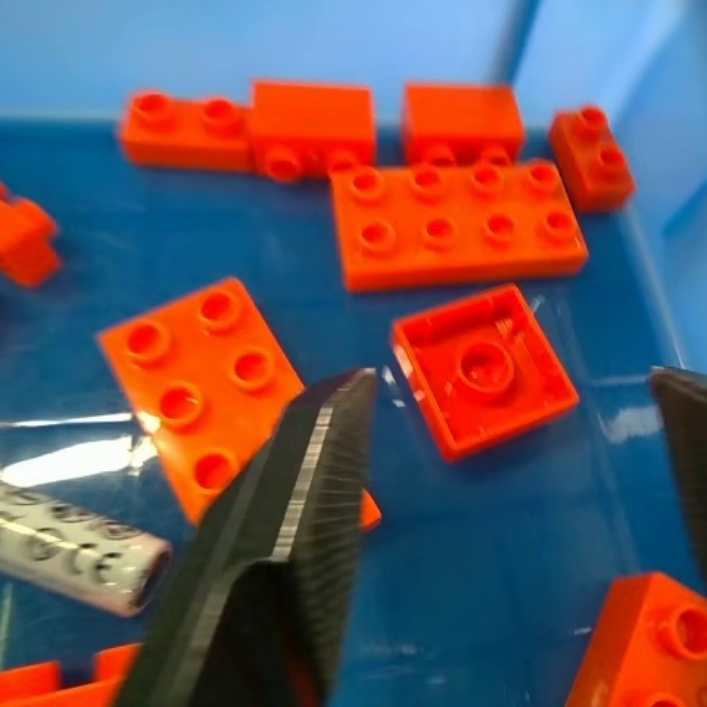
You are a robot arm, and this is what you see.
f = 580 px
### Turned a quarter turn counterclockwise, would the battery at (65, 548) sit above the orange brick at (424, 224) in the picture?
No

### If a waterline drawn on the image rose steadily from its bottom edge, which of the orange brick at (424, 224) or the battery at (65, 548) would it reach first?
The battery

### Is it false or true that the battery at (65, 548) lies on the side of the orange brick at (424, 224) opposite the left?
False

